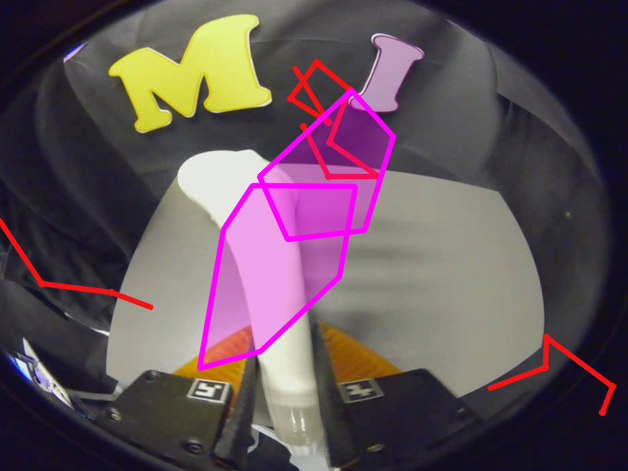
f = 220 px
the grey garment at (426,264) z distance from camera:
21.6 cm
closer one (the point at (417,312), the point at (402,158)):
the point at (417,312)
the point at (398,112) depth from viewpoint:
47.4 cm
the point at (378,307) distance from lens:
18.7 cm
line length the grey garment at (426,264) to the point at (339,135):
46.5 cm
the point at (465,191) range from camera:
30.3 cm
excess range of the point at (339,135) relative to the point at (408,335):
36.0 cm
